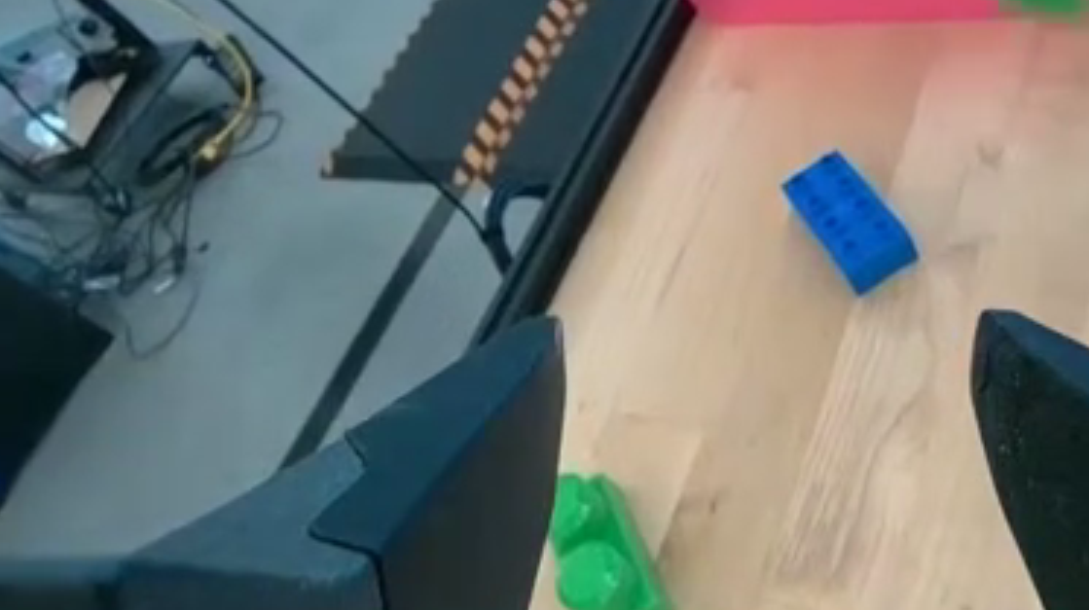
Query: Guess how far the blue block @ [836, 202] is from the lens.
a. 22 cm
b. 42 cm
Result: b
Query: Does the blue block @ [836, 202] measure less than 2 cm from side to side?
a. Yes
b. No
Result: b
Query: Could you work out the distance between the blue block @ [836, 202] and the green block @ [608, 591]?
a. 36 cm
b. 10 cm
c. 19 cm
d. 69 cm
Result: c
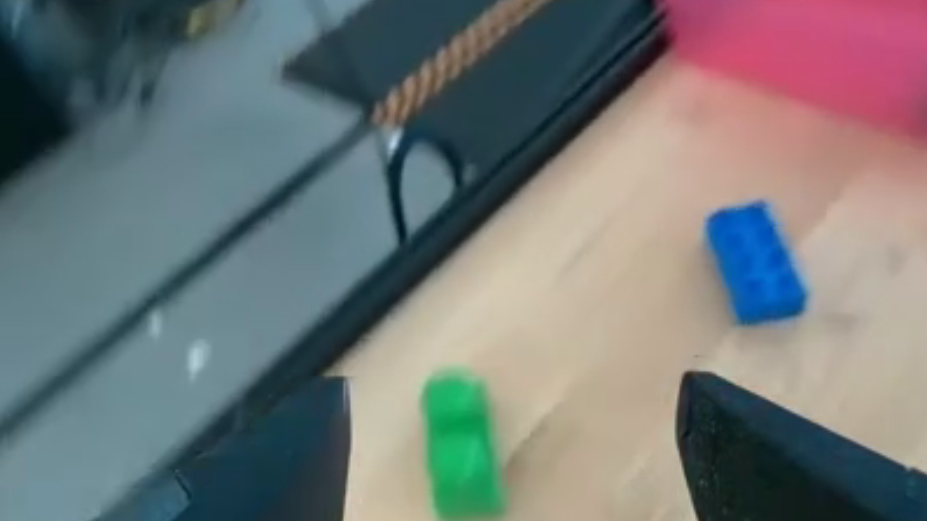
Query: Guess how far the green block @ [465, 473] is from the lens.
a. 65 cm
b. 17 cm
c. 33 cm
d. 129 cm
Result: c
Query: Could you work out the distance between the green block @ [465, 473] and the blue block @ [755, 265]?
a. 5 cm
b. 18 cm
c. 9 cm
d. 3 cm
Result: b
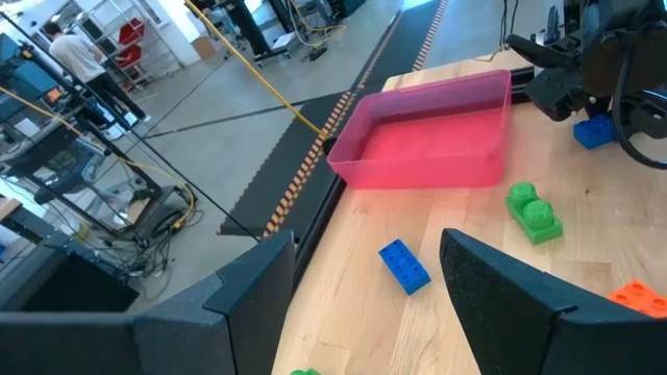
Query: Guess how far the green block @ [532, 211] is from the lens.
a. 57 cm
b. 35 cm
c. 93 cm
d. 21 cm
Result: b
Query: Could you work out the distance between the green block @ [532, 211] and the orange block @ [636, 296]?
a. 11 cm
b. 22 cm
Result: a
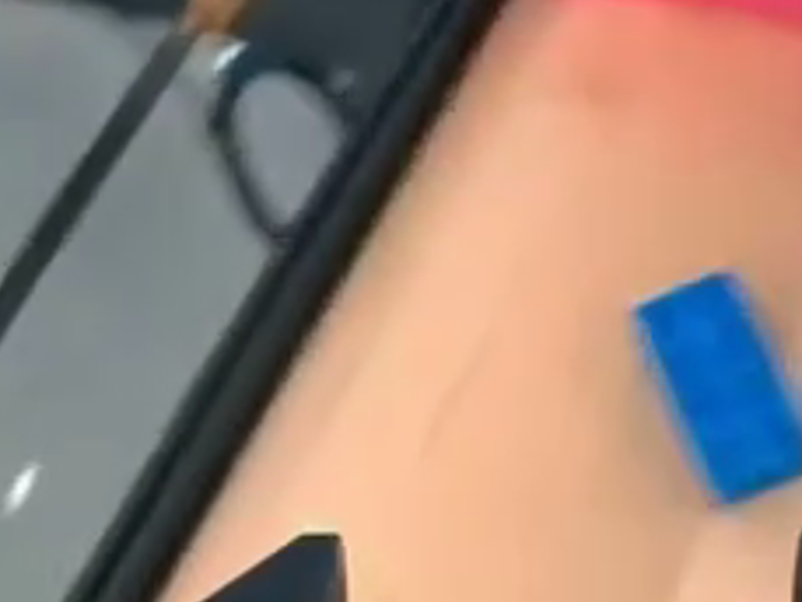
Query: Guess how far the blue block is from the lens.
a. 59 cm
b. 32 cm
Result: b
